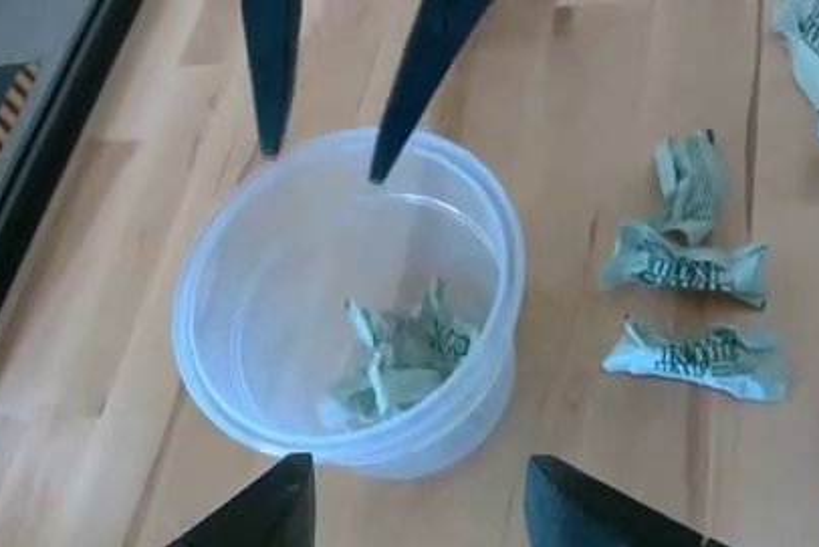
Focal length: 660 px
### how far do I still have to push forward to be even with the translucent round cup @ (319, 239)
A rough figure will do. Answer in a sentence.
Measured along the approach axis, the fingertips are short of the translucent round cup by 133 mm.

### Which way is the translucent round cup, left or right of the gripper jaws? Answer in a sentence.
To line up with the translucent round cup, the gripper must shift left.

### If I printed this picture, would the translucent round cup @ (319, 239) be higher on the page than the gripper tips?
Yes.

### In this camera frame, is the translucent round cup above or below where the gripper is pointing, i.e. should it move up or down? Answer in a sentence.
In my own camera frame, to point at the translucent round cup I have to go up.

